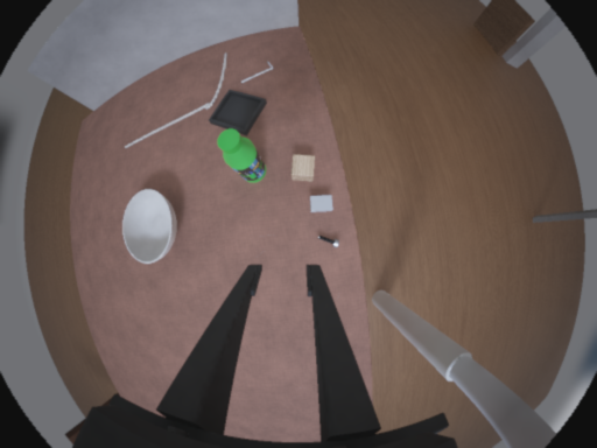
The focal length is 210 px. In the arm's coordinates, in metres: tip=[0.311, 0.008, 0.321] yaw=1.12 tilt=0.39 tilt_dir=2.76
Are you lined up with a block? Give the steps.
Block: pixel (321, 203)
Where the gripper would land: (297, 245)
Gap right in the picture ≈ 0.042 m
Gap up in the picture ≈ 0.070 m
Picture right, in the arm's axes = (cos(yaw), sin(yaw)) = (cos(1.12), sin(1.12)) = (0.436, 0.900)
Picture up, in the arm's axes = (-sin(yaw), cos(yaw)) = (-0.900, 0.436)
Move = gap right * picture right + gap up * picture up = 0.042 * (0.436, 0.900) + 0.070 * (-0.900, 0.436) = (-0.045, 0.068) m
Target = tip + move = (0.311, 0.008) + (-0.045, 0.068) = (0.266, 0.076) m
Length of the move = sqrt((-0.045)^2 + 0.068^2) = 0.082 m
Lined up (within 0.02 m)? 0.082 >= 0.02, so no
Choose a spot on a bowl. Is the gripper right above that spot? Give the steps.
Bowl: pixel (149, 226)
Where the gripper would land: (297, 245)
Gap right in the picture ≈ -0.318 m
Gap up in the picture ≈ 0.035 m
Picture right, in the arm's axes = (cos(yaw), sin(yaw)) = (cos(1.12), sin(1.12)) = (0.436, 0.900)
Picture up, in the arm's axes = (-sin(yaw), cos(yaw)) = (-0.900, 0.436)
Move = gap right * picture right + gap up * picture up = -0.318 * (0.436, 0.900) + 0.035 * (-0.900, 0.436) = (-0.170, -0.271) m
Target = tip + move = (0.311, 0.008) + (-0.170, -0.271) = (0.141, -0.263) m
Length of the move = sqrt((-0.170)^2 + (-0.271)^2) = 0.320 m
Lined up (within 0.02 m)? 0.320 >= 0.02, so no
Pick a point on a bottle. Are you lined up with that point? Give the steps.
Bottle: pixel (241, 155)
Where the gripper would land: (297, 245)
Gap right in the picture ≈ -0.066 m
Gap up in the picture ≈ 0.123 m
Picture right, in the arm's axes = (cos(yaw), sin(yaw)) = (cos(1.12), sin(1.12)) = (0.436, 0.900)
Picture up, in the arm's axes = (-sin(yaw), cos(yaw)) = (-0.900, 0.436)
Move = gap right * picture right + gap up * picture up = -0.066 * (0.436, 0.900) + 0.123 * (-0.900, 0.436) = (-0.139, -0.006) m
Target = tip + move = (0.311, 0.008) + (-0.139, -0.006) = (0.172, 0.002) m
Length of the move = sqrt((-0.139)^2 + (-0.006)^2) = 0.139 m
Lined up (within 0.02 m)? 0.139 >= 0.02, so no
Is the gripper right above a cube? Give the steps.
Cube: pixel (302, 167)
Where the gripper would land: (297, 245)
Gap right in the picture ≈ 0.012 m
Gap up in the picture ≈ 0.128 m
Picture right, in the arm's axes = (cos(yaw), sin(yaw)) = (cos(1.12), sin(1.12)) = (0.436, 0.900)
Picture up, in the arm's axes = (-sin(yaw), cos(yaw)) = (-0.900, 0.436)
Move = gap right * picture right + gap up * picture up = 0.012 * (0.436, 0.900) + 0.128 * (-0.900, 0.436) = (-0.110, 0.067) m
Target = tip + move = (0.311, 0.008) + (-0.110, 0.067) = (0.201, 0.075) m
Length of the move = sqrt((-0.110)^2 + 0.067^2) = 0.129 m
Lined up (within 0.02 m)? 0.129 >= 0.02, so no
